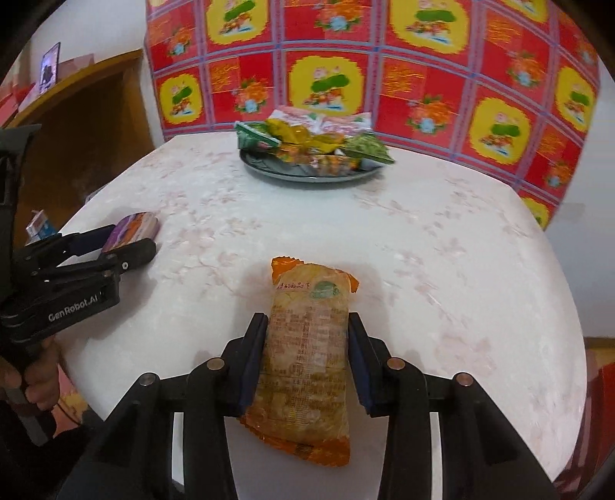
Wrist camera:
- Point (202, 190) vs point (382, 453), which is nearer the lens?
= point (382, 453)
- Distance of point (302, 314) from the lens? Use centimeters. Leave out the unit.
= 11
- how about point (247, 163), is it farther than 30cm from the camera
Yes or no?
= No.
- For this photo, is point (455, 318) or point (129, 162) closer to the camera?
= point (455, 318)
